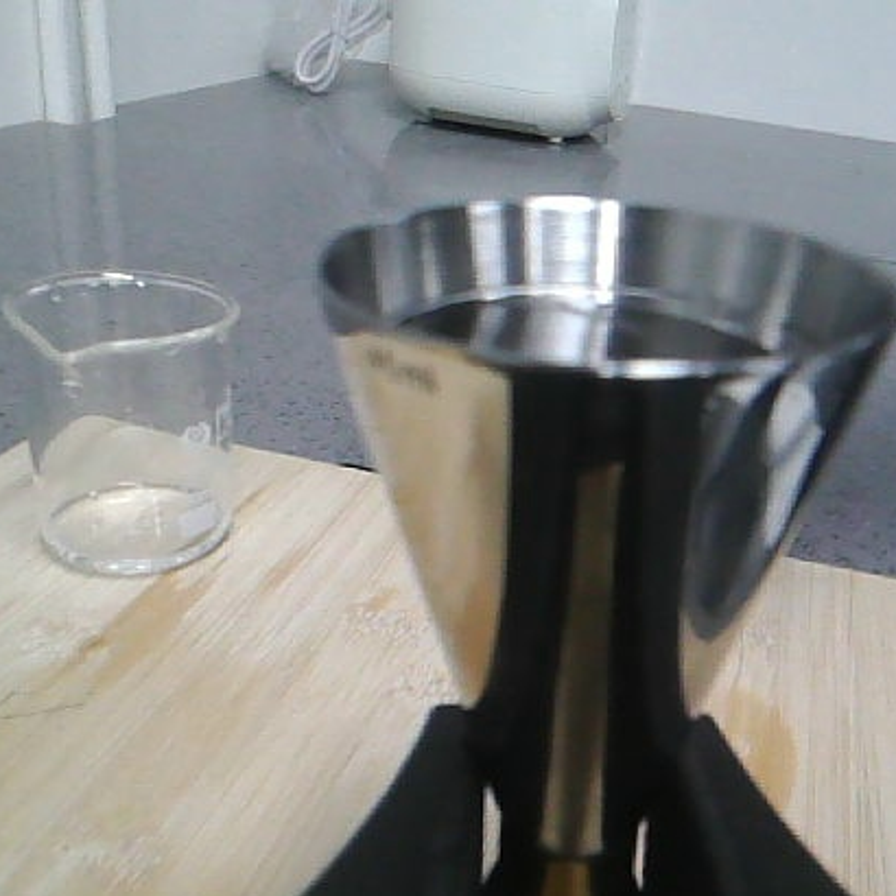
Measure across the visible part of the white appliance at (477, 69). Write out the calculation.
Real size ≈ 20.6 cm
Endpoints: (392, 69), (630, 69)
Apparent size = 630 - 392 = 238 px
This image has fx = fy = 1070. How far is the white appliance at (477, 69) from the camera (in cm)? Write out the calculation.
Depth = focal length · real size / apparent size = 1070 · 20.6 / 238 = 92.6 cm
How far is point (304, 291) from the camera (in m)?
0.52
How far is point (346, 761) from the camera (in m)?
0.21
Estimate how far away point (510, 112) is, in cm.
91.7
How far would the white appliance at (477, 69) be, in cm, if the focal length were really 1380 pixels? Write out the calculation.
Depth = focal length · real size / apparent size = 1380 · 20.6 / 238 = 119.4 cm
